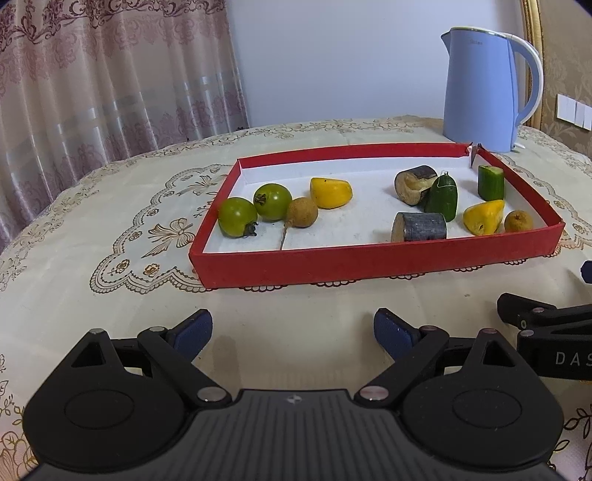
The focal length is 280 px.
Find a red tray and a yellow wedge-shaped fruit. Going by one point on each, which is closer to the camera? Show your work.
Red tray: pixel (344, 262), depth ≈ 17.6 cm
Yellow wedge-shaped fruit: pixel (328, 192), depth ≈ 25.5 cm
Comparison: 17.6 < 25.5
Answer: red tray
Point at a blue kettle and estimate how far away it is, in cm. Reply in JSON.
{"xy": [481, 112], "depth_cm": 36.0}
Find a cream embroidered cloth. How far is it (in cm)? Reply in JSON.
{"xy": [103, 259], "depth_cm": 25.2}
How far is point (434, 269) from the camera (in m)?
0.180
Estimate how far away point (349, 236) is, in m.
0.228
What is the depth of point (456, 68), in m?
0.355
